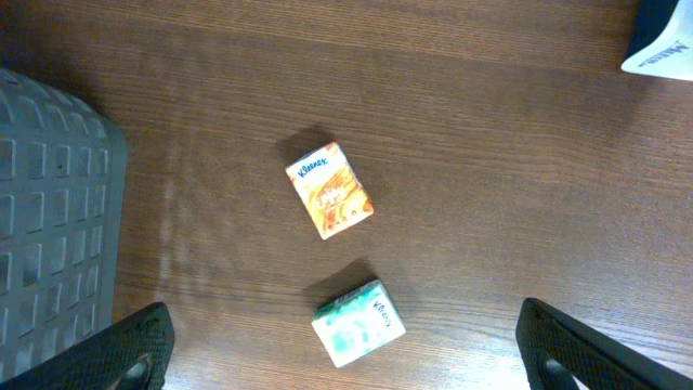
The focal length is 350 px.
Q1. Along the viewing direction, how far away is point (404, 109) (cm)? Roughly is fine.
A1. 34 cm from the camera.

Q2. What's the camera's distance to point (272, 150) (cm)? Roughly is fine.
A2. Somewhere near 34 cm.

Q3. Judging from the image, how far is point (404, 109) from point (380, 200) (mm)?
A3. Just about 90 mm.

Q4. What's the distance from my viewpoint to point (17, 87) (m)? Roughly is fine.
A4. I'd estimate 0.22 m.

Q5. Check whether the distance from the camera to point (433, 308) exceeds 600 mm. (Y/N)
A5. N.

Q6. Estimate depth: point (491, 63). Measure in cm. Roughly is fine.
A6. Maybe 33 cm.

